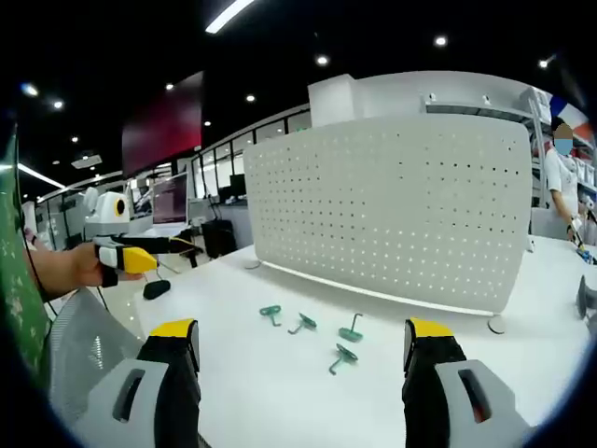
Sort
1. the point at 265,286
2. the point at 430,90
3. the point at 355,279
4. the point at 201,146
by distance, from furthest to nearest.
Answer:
the point at 430,90
the point at 201,146
the point at 265,286
the point at 355,279

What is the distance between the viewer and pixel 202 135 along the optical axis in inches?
23.76

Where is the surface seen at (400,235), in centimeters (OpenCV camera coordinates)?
(18.6, 0.9, 34.0)

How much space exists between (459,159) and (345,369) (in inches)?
14.81

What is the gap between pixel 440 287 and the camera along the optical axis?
0.305 m

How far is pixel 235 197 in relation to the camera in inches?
113.63

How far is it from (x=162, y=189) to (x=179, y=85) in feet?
1.708

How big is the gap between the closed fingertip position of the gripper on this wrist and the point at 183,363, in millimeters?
93

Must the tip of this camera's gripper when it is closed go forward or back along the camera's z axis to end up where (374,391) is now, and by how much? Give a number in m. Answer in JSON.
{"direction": "forward", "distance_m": 0.055}

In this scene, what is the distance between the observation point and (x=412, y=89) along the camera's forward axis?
1871mm

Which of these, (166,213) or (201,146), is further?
(166,213)

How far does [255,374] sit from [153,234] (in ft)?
2.644

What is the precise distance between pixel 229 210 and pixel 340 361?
2.612m

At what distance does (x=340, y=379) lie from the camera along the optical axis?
215mm

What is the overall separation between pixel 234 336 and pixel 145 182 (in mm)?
5605

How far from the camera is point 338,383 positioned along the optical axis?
0.209m

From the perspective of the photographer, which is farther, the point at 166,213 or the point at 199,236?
the point at 199,236

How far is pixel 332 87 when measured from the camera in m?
2.317

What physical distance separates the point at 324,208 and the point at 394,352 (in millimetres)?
321

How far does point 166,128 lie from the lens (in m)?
0.595

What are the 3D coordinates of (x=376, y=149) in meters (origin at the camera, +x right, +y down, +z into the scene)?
(0.137, -0.150, 0.324)

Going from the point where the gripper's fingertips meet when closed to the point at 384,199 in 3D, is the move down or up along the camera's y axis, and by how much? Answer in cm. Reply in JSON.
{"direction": "up", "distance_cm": 11.5}

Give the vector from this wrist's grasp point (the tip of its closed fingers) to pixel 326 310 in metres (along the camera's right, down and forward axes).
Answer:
(0.040, 0.107, 0.252)

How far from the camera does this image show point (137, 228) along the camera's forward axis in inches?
113.29

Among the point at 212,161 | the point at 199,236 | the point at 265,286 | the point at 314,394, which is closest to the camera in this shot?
the point at 314,394

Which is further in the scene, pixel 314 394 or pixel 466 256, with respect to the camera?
pixel 466 256

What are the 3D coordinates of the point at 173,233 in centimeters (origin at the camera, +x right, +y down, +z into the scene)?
(-53.9, 1.1, 70.0)
